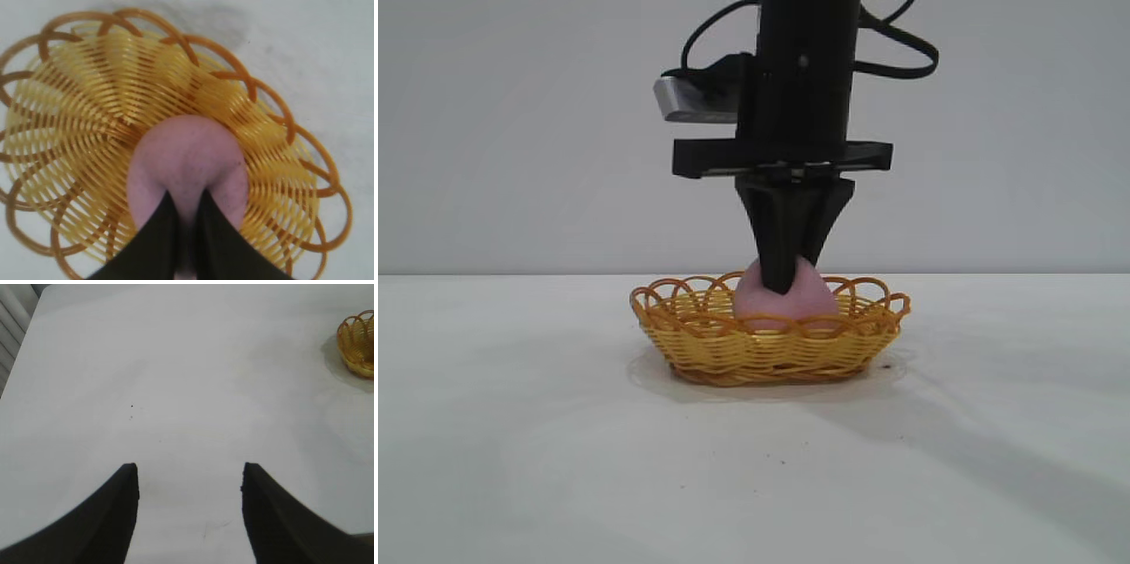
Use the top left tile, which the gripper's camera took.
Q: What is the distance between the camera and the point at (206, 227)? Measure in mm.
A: 90
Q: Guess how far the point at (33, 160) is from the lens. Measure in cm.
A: 14.6
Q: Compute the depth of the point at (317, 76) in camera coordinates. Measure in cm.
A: 18.0
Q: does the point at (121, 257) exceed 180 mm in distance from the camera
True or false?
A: False.
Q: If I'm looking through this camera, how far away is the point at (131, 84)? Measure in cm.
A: 15.5
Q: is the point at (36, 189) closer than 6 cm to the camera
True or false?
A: False.
